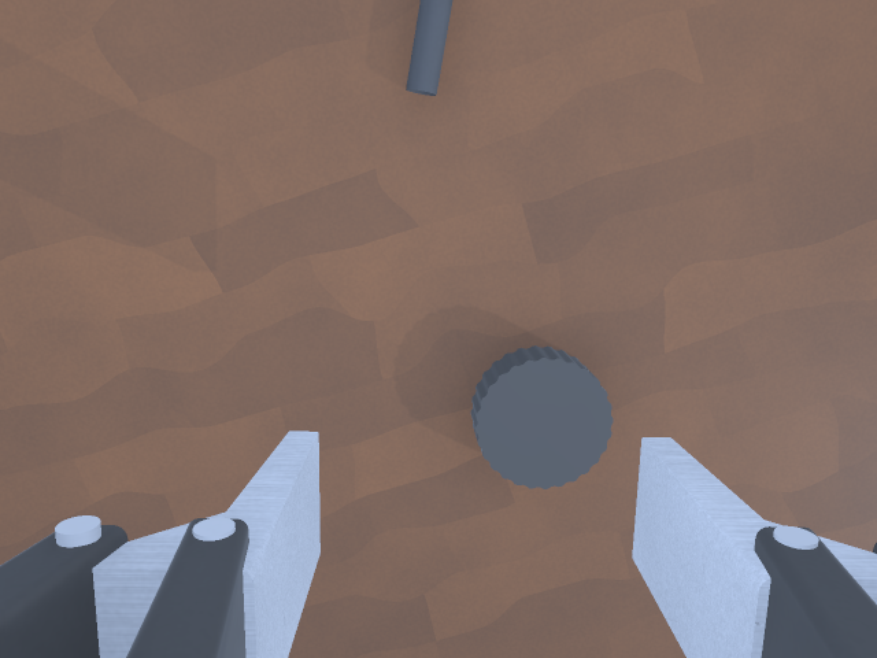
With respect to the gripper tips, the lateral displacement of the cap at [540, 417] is 1.6 cm to the right.
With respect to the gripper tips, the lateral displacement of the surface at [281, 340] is 4.3 cm to the left.
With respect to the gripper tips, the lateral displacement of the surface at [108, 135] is 7.7 cm to the left.
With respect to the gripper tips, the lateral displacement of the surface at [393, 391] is 1.7 cm to the left.
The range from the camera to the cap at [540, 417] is 15.8 cm.
